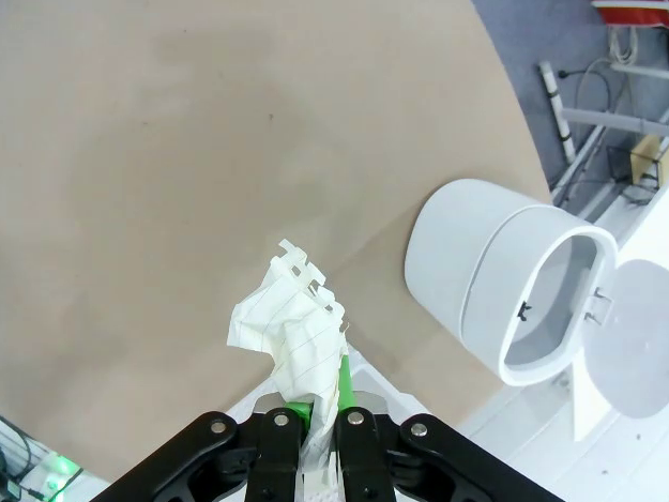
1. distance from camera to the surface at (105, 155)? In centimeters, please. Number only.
23.2
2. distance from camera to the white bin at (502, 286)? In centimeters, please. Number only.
23.8
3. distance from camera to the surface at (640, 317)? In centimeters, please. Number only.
22.8
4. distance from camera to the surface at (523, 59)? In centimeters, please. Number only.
134.3
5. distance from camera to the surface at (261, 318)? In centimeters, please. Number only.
11.2
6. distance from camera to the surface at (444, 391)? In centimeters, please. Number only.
45.3
